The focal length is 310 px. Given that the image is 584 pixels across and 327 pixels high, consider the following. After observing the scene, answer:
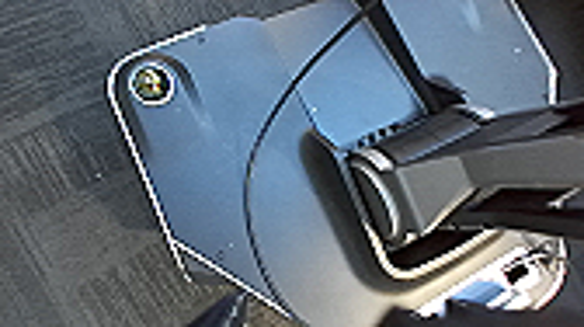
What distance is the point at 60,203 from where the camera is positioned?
0.614m

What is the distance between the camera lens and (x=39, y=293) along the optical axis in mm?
600

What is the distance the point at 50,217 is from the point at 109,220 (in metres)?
0.107

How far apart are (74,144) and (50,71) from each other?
15.4 cm

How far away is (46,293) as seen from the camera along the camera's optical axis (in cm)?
60.2

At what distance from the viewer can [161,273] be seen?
25.51 inches

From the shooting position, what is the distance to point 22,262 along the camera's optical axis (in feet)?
1.953

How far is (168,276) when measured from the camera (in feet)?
2.135

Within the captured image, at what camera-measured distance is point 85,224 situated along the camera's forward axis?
0.621 meters

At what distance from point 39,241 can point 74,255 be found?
0.068 m

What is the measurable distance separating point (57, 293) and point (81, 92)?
404 millimetres

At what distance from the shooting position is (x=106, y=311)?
623mm

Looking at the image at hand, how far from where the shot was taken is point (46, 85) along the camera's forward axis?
24.34 inches

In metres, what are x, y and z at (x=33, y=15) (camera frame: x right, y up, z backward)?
(-0.508, 0.312, -0.617)

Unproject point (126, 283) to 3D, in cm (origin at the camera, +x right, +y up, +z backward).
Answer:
(-32.8, -22.7, -63.3)

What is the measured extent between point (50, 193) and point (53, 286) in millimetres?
184

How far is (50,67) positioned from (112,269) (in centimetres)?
42.5

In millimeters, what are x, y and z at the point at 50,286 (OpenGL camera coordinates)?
(-464, -224, -604)
